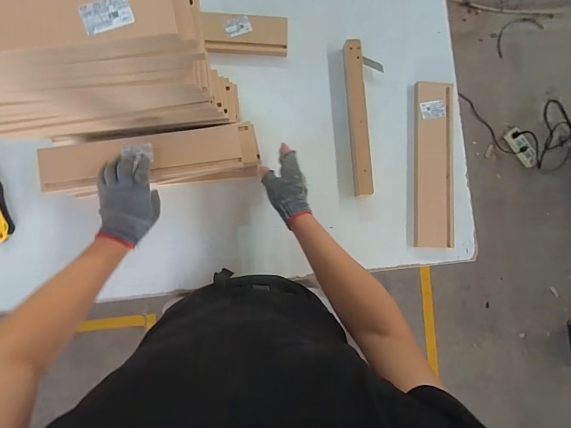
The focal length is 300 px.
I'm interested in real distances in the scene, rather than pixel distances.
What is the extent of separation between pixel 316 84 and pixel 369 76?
0.132 m

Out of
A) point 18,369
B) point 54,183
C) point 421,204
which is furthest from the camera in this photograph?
point 421,204

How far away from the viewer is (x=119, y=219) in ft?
1.758

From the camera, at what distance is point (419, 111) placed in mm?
717

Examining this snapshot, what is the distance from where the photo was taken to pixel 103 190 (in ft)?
1.774

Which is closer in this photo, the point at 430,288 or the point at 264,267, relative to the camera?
the point at 264,267

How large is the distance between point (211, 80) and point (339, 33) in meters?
0.332

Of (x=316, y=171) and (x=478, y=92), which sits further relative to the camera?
(x=478, y=92)

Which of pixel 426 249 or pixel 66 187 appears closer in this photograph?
pixel 66 187

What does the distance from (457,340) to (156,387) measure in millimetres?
1731

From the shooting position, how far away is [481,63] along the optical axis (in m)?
1.649

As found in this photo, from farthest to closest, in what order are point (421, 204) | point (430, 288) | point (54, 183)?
point (430, 288), point (421, 204), point (54, 183)

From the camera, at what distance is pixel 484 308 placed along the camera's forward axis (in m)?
1.611

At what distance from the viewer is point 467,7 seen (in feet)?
5.420

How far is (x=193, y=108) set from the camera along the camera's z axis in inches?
23.25

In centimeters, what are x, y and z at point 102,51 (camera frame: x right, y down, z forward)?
(-24.8, -22.2, 40.8)

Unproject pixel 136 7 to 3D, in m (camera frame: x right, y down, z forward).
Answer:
(-0.188, -0.260, 0.379)

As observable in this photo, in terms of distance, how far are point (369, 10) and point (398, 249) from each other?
570 mm

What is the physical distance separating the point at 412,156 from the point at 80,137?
74.9cm

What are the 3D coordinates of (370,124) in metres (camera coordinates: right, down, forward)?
(0.210, -0.221, 0.743)

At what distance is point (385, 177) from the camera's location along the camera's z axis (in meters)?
0.725

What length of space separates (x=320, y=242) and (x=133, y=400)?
35.3 cm

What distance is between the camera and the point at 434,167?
707 millimetres
